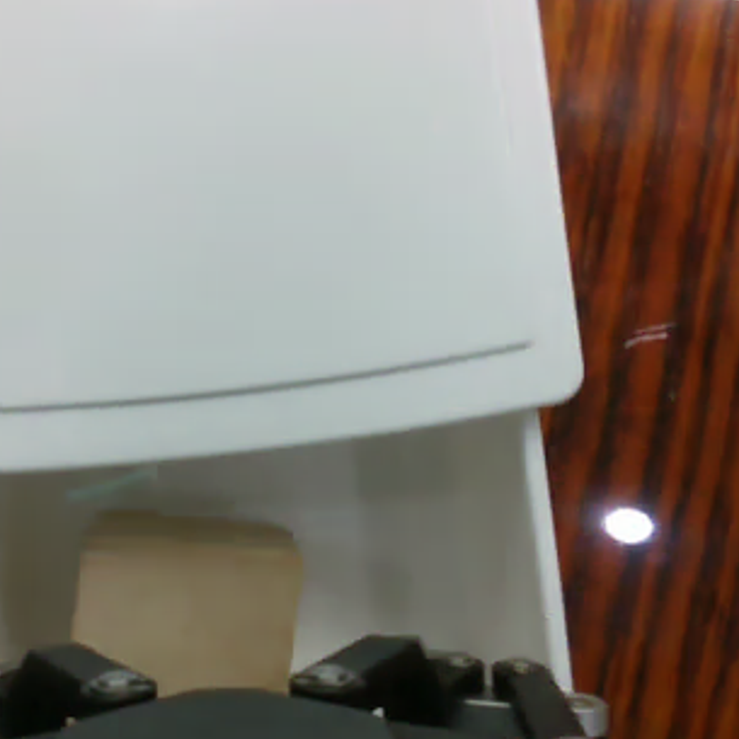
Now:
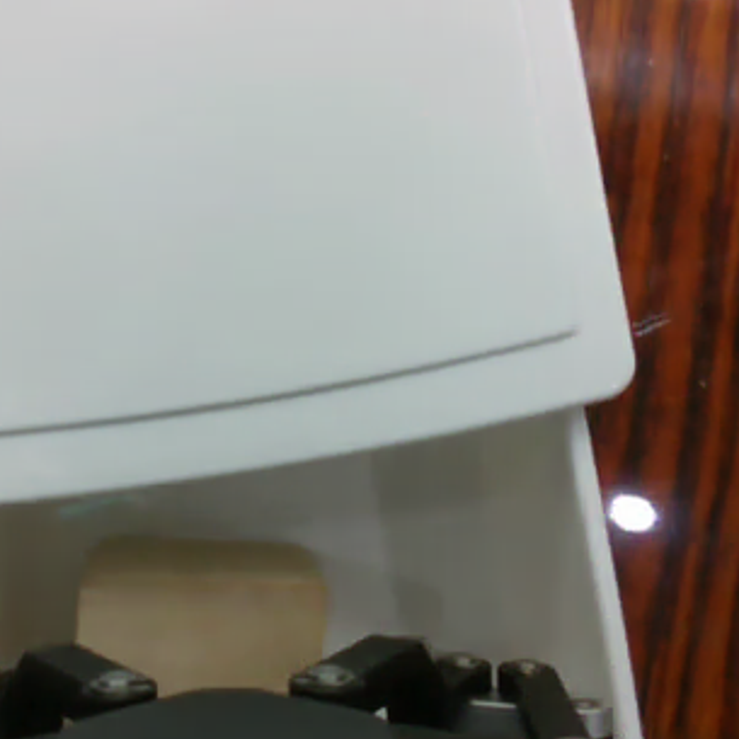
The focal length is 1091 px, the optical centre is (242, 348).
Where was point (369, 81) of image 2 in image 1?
[360, 113]
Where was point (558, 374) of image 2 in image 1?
[514, 380]
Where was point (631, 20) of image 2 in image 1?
[621, 54]
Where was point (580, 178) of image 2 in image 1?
[542, 207]
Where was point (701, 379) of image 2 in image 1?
[670, 392]
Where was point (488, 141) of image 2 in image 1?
[463, 171]
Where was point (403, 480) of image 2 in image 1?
[381, 472]
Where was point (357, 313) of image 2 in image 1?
[340, 318]
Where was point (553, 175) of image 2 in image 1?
[519, 204]
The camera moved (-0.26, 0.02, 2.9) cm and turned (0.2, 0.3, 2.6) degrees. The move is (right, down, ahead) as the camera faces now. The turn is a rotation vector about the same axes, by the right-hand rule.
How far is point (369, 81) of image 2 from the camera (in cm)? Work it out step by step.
Match in image 1: (360, 113)
Lens distortion: small
Without the rotation = (360, 113) rotated by (-0.2, -0.3, -2.6) degrees = (343, 112)
Shift in y = 112 - 81 = 31 px
Pixels from centre = 112 - 348 = -236 px
Depth = (focal length × move down - pixels from centre × move ahead) / shift = (1091 × 0.02 - (-236) × 2.9) / 31 = (21.82 - (-684.4)) / 31 = 706.22 / 31 = 22.8 cm
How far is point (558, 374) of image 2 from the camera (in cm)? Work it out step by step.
Match in image 1: (514, 380)
Lens distortion: small
Without the rotation = (514, 380) rotated by (-0.2, -0.3, -2.6) degrees = (509, 372)
Shift in x = 509 - 558 = -49 px
Pixels from centre = 509 - 242 = 267 px
Depth = (focal length × move right - pixels from centre × move ahead) / shift = (1091 × (-0.26) - 267 × 2.9) / (-49) = (-283.66 - 774.3) / (-49) = -1057.96 / (-49) = 21.6 cm
